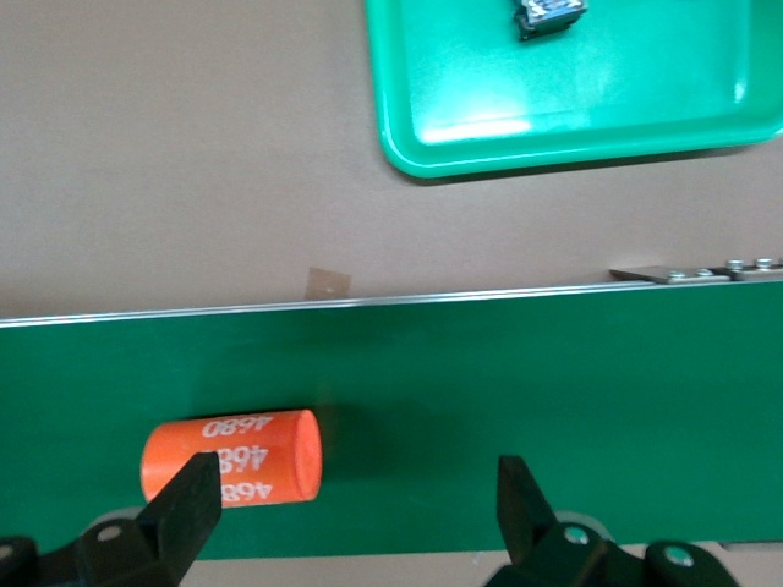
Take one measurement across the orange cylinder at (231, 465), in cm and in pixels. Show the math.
Physical size ≈ 4.4 cm
Edges: (227, 416), (235, 507)
Size in the image = √((235 - 227)² + (507 - 416)²) = 91 px
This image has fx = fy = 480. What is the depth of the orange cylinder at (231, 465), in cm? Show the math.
Distance = focal length · physical size / size in the image = 480 · 4.4 / 91 = 23.2 cm
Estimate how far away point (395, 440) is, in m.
0.26
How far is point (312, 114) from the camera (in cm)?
30.5
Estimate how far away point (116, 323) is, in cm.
25.6
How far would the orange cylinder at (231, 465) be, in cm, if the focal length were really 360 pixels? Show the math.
Distance = focal length · physical size / size in the image = 360 · 4.4 / 91 = 17.4 cm
